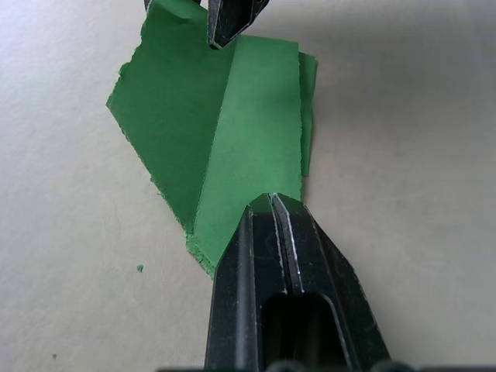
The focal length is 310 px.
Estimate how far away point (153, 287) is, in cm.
9.2
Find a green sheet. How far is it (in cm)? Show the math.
Position in the image: (215, 122)
Opposite edges: (108, 99), (300, 178)
Apparent size = sqrt((300 - 108)**2 + (178 - 99)**2) = 208 px
Physical size ~ 7.6 cm
Depth = focal length * physical size / apparent size = 310 * 7.6 / 208 = 11.3 cm
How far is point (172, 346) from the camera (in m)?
0.084
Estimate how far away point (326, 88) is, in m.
0.144
